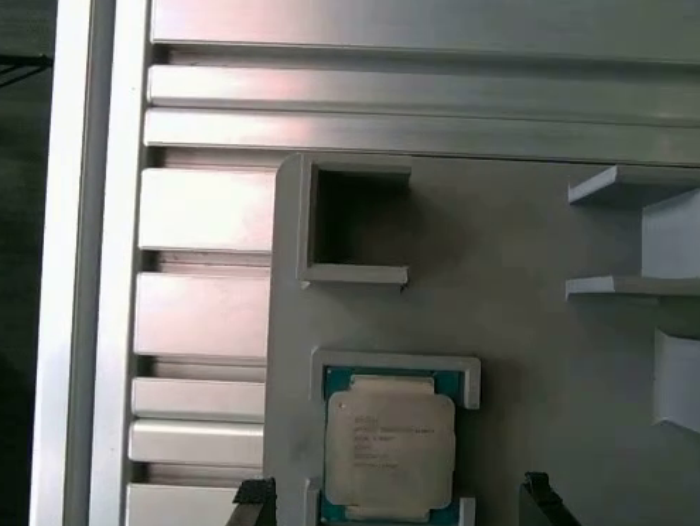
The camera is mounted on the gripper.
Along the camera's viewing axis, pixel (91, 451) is 21.3 cm out.
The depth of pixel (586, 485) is 19.7 cm.
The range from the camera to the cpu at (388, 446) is 18.4 cm.
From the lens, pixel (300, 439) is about 20.0 cm away.
